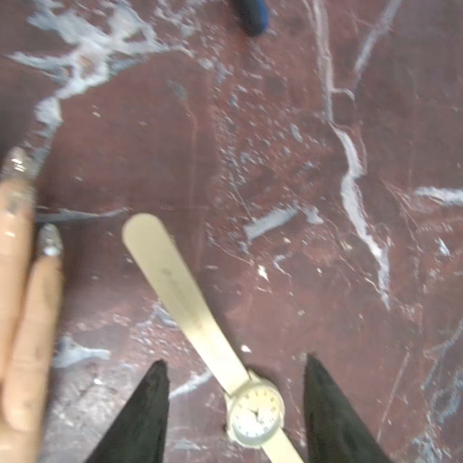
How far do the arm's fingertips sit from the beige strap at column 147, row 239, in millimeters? 79 millimeters
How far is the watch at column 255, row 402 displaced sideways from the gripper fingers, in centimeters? 1 centimeter to the right
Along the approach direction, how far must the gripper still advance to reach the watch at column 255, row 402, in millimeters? 40 millimeters
